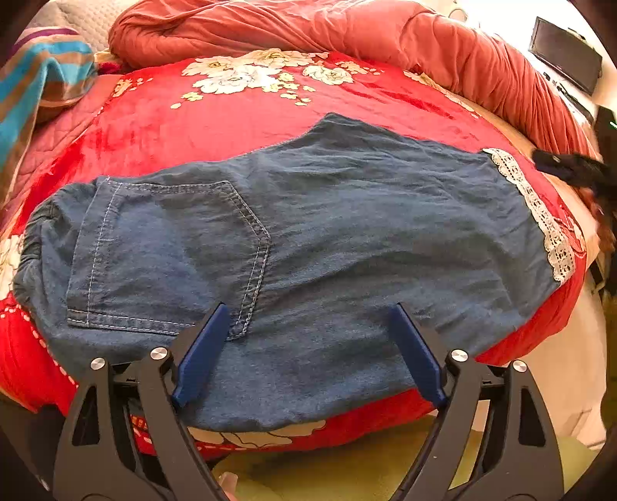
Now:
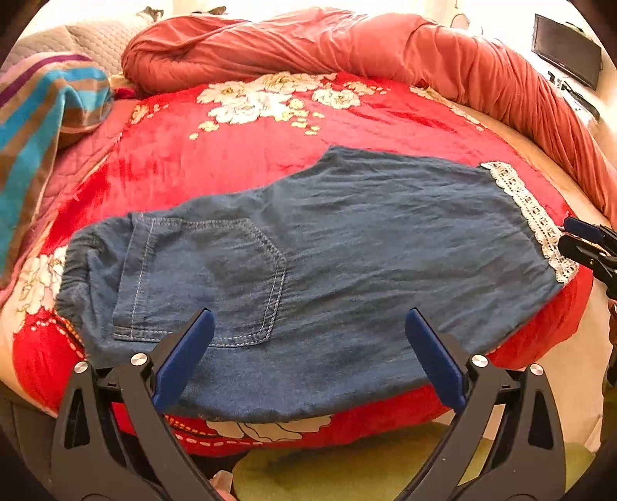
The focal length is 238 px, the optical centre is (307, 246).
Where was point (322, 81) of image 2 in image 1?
[314, 59]
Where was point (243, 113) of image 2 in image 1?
[229, 84]
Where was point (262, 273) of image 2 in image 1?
[241, 251]
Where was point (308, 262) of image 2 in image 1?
[296, 238]
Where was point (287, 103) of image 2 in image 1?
[277, 76]
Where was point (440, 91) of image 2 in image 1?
[434, 78]
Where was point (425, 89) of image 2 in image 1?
[419, 74]
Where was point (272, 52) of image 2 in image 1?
[264, 29]
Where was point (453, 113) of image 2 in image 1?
[448, 99]
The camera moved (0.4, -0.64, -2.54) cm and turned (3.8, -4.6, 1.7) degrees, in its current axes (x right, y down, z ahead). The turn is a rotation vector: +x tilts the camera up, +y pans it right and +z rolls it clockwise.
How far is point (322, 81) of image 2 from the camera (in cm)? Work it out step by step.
In image 1: (314, 59)
Lens distortion: too large to triangulate
Depth by eye ≈ 49.5 cm
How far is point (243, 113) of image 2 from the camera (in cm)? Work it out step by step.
In image 1: (229, 84)
Lens distortion: too large to triangulate
Depth by eye ≈ 36.1 cm
